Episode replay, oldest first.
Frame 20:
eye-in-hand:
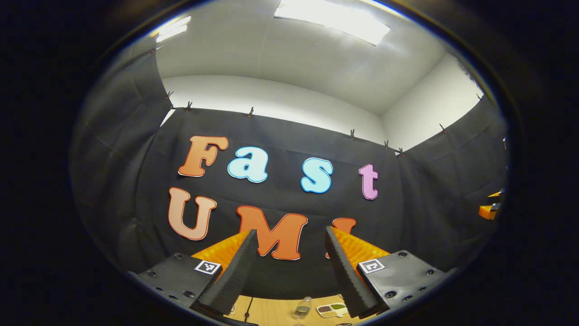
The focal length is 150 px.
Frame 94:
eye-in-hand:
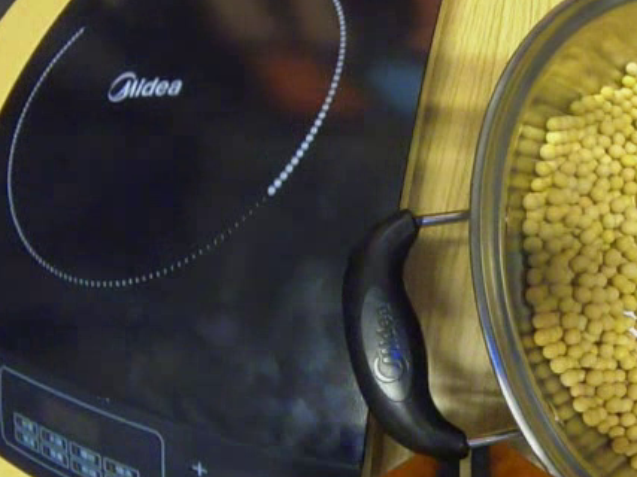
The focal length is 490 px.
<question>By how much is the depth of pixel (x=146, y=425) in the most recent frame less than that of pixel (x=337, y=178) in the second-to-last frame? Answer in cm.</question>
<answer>50.4 centimeters</answer>
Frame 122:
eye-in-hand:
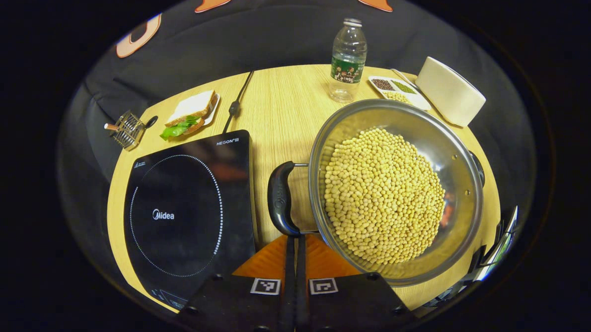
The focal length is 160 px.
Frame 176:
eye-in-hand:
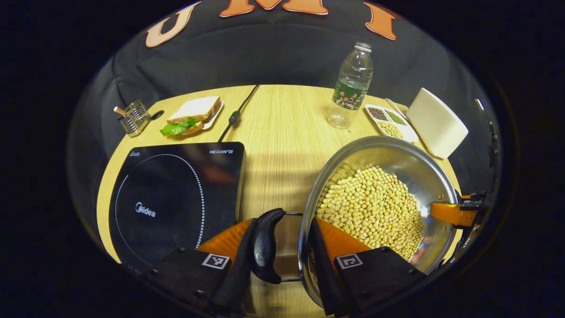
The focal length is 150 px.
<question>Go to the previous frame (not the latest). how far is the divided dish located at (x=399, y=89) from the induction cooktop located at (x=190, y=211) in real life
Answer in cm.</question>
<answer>approximately 51.3 centimeters</answer>
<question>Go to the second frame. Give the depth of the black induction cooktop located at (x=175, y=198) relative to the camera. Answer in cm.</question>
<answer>approximately 18.4 centimeters</answer>
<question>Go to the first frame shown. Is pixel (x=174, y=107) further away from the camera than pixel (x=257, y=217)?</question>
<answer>yes</answer>
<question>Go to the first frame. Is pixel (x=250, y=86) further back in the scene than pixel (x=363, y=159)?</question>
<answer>yes</answer>
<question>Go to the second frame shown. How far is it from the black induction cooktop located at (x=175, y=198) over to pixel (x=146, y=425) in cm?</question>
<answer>approximately 9.8 centimeters</answer>
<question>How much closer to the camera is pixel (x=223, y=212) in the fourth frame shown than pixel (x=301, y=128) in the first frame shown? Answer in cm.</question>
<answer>62.4 centimeters</answer>
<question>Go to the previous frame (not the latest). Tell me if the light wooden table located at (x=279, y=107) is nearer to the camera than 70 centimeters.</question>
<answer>yes</answer>
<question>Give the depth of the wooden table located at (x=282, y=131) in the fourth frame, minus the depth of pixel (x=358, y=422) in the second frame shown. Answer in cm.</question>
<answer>13.1 centimeters</answer>
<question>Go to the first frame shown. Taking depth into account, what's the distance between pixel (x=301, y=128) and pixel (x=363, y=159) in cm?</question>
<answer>approximately 39.7 centimeters</answer>
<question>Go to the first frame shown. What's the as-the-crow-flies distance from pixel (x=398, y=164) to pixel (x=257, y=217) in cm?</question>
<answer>approximately 93.8 centimeters</answer>
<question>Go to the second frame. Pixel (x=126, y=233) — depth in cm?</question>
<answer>approximately 18.6 centimeters</answer>
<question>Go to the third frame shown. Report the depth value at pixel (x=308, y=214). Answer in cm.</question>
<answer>approximately 18.8 centimeters</answer>
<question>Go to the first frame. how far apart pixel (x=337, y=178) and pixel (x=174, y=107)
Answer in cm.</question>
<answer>approximately 125.1 centimeters</answer>
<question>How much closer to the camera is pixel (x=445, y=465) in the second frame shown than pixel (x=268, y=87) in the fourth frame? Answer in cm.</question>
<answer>30.7 centimeters</answer>
